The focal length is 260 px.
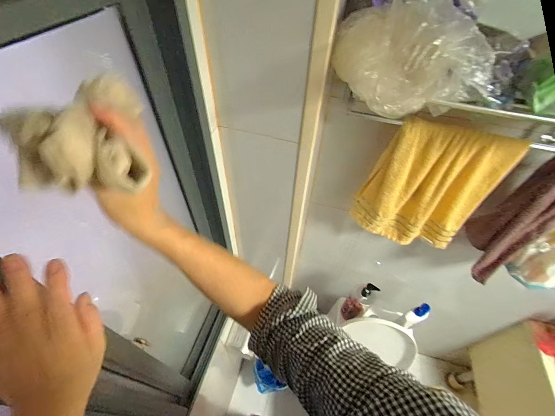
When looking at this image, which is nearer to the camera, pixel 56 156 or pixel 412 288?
pixel 56 156

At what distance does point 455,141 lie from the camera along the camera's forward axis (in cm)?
51.4

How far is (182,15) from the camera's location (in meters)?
0.375

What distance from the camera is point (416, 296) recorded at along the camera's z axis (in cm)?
144.6

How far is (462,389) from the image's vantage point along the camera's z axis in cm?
138.8

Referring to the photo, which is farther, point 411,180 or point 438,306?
point 438,306

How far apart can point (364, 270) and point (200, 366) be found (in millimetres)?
944

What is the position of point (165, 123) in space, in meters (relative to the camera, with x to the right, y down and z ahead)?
(-0.200, -0.152, 0.472)

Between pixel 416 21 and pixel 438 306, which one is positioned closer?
pixel 416 21

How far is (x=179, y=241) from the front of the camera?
30.5 centimetres

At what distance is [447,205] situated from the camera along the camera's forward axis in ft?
2.105

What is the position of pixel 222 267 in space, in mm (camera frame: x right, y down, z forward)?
(-69, 75, 331)

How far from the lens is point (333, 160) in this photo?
0.819 metres

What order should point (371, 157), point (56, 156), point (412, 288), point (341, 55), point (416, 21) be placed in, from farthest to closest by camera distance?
point (412, 288)
point (371, 157)
point (341, 55)
point (416, 21)
point (56, 156)

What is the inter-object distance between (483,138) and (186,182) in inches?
23.40

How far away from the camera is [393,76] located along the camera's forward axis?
0.340 meters

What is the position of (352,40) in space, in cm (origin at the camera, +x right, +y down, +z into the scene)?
(11.1, -24.7, 38.9)

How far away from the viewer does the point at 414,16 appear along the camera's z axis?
34.5cm

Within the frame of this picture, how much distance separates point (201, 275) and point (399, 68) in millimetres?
363

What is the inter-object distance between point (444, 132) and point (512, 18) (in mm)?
207

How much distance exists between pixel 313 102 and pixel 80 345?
0.451 meters

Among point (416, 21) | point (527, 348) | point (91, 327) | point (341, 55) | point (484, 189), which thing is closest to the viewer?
point (91, 327)

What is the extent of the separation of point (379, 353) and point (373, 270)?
471 millimetres
